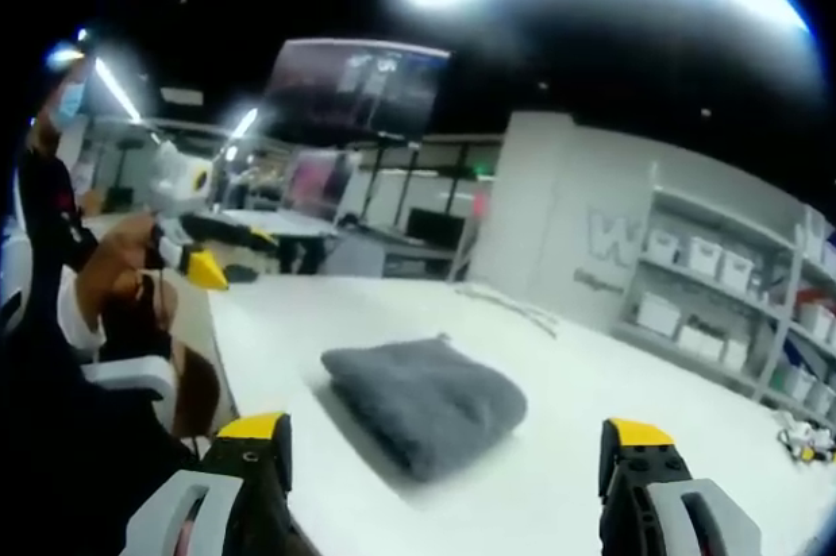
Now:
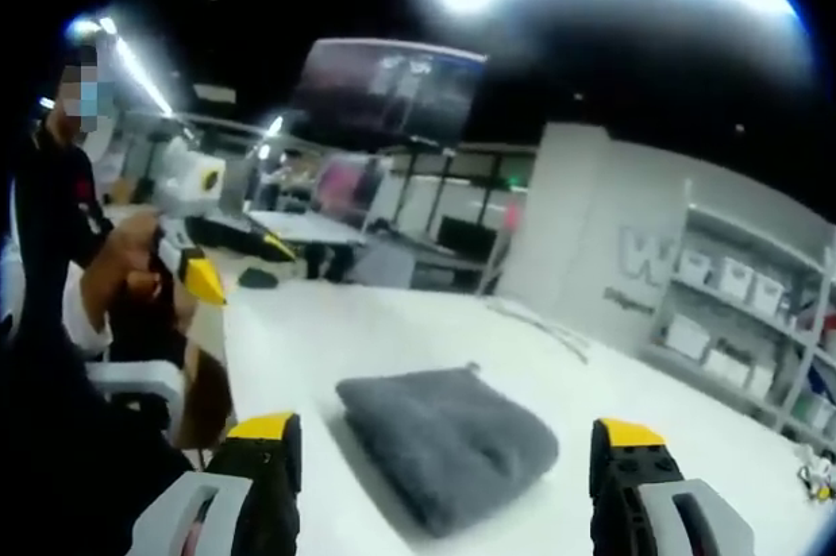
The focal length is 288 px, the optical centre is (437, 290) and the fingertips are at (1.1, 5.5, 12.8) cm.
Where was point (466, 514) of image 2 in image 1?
[446, 458]
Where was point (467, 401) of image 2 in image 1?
[440, 364]
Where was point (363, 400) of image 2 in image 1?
[346, 367]
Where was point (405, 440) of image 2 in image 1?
[387, 398]
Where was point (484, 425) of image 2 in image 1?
[456, 384]
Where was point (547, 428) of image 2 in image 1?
[515, 386]
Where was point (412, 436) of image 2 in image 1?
[393, 394]
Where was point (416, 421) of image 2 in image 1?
[395, 382]
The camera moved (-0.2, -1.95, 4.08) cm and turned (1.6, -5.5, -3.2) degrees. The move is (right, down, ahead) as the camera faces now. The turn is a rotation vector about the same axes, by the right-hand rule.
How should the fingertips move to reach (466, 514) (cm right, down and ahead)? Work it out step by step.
Same point in image 1: (446, 458)
Lens distortion: too large to triangulate
Depth by eye ≈ 16.4 cm
Right of the camera ≈ 2.1 cm
Down from the camera ≈ 16.6 cm
Offset = (right, down, depth) - fingertips = (2.1, 16.6, 16.4) - (1.1, 5.5, 12.8) = (1.0, 11.1, 3.6) cm
If I closed now, would that point be between the fingertips? no
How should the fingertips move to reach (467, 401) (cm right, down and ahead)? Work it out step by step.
Same point in image 1: (440, 364)
Lens distortion: too large to triangulate
Depth by eye ≈ 29.3 cm
Right of the camera ≈ 3.3 cm
Down from the camera ≈ 12.0 cm
Offset = (right, down, depth) - fingertips = (3.3, 12.0, 29.3) - (1.1, 5.5, 12.8) = (2.2, 6.5, 16.5) cm
If I closed now, would that point be between the fingertips? no
